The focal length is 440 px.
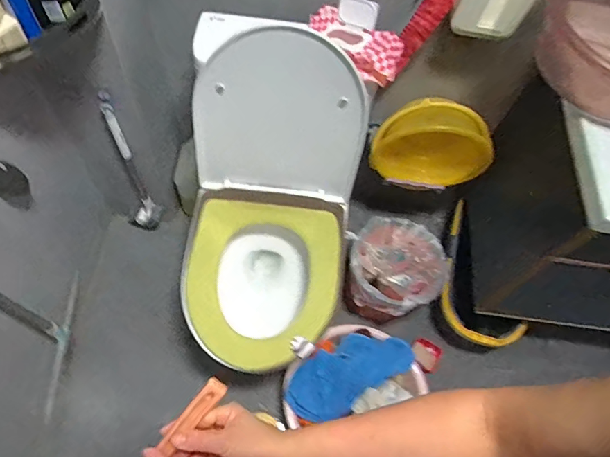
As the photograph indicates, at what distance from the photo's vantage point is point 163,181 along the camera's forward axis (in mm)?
1312

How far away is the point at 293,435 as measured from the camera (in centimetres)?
44.9

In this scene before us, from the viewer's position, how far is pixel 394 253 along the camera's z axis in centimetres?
122.1

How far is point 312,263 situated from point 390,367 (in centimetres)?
37.7

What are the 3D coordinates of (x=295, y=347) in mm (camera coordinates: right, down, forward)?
(-21, 258, 957)

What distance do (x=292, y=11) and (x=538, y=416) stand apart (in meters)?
0.911

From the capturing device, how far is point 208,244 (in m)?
1.034

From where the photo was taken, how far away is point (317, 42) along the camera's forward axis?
31.31 inches

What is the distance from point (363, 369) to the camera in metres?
1.177

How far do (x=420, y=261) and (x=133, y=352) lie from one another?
2.832ft

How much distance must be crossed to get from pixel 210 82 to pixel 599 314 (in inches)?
46.19

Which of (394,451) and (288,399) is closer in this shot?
(394,451)

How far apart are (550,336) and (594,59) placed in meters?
0.983

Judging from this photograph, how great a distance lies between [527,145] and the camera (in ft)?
3.515

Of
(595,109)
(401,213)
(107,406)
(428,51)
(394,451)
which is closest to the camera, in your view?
(394,451)

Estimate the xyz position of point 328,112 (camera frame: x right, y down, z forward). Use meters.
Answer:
(0.048, -0.247, 0.944)

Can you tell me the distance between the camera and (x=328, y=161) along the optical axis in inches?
41.42

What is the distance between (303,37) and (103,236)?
0.839 metres

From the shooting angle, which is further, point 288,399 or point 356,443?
point 288,399

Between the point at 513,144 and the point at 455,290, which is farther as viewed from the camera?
the point at 455,290

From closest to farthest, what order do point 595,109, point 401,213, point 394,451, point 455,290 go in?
1. point 394,451
2. point 595,109
3. point 455,290
4. point 401,213

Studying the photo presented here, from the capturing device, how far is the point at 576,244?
1.127m

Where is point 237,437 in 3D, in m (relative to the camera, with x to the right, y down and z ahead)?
(-0.069, 0.212, 0.447)
